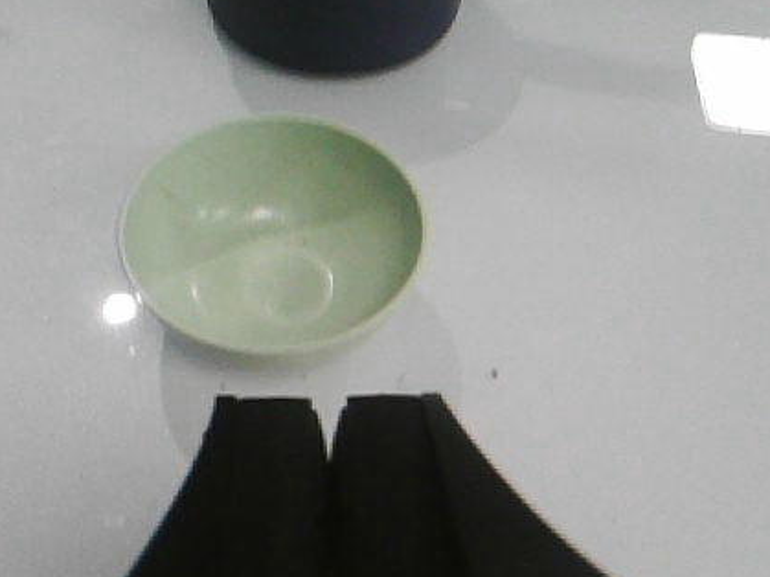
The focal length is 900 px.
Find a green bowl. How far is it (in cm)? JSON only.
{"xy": [271, 234], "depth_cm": 46.7}
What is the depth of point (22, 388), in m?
0.408
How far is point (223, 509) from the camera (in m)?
0.091
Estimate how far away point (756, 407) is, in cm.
41.3
